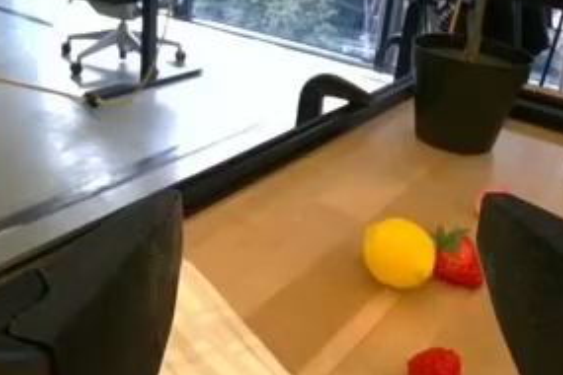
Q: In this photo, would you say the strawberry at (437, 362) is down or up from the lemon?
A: down
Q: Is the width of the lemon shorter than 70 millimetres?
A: yes
